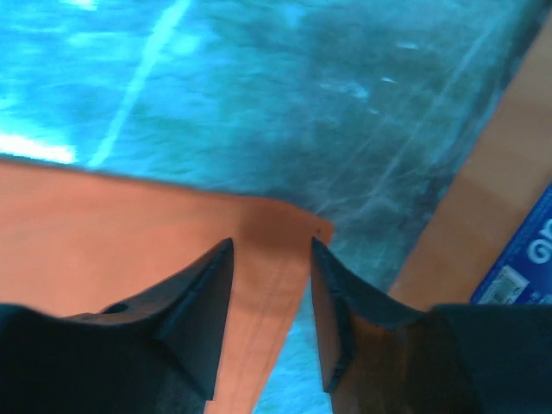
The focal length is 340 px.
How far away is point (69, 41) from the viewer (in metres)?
0.112

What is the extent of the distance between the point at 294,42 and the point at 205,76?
37mm

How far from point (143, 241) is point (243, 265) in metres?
0.050

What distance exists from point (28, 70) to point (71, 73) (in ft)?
0.042

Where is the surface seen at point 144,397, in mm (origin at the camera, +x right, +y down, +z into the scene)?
(-26, 37, 64)

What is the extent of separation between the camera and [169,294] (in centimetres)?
8.7

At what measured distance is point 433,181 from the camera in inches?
7.05

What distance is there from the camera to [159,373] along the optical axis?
0.213ft

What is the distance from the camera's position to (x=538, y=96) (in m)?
0.122

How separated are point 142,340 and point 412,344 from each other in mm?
43

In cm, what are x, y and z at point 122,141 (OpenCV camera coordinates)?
(-6.2, -2.5, 13.2)

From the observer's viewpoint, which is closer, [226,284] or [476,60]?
[226,284]

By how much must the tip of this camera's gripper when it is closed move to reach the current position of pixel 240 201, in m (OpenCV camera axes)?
(-0.014, -0.020, 0.007)

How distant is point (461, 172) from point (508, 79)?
0.054m

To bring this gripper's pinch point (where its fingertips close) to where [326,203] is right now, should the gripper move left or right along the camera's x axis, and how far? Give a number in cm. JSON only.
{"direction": "right", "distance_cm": 2.7}

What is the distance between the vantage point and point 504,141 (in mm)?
131

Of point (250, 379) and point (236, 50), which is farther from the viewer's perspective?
point (250, 379)

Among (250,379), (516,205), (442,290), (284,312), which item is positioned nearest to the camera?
(516,205)

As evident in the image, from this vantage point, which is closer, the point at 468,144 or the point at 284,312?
the point at 468,144

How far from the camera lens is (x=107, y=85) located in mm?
121

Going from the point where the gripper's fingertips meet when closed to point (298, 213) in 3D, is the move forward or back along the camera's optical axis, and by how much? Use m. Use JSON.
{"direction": "forward", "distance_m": 0.019}

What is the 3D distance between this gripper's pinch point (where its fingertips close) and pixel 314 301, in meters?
0.030

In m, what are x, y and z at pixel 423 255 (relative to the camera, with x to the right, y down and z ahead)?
(0.066, 0.024, 0.159)

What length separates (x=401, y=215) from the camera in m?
0.185

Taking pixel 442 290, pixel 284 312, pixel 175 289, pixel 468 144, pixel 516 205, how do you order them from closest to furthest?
pixel 175 289 → pixel 516 205 → pixel 442 290 → pixel 468 144 → pixel 284 312

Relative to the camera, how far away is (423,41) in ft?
0.467

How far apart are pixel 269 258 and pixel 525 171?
4.57 inches
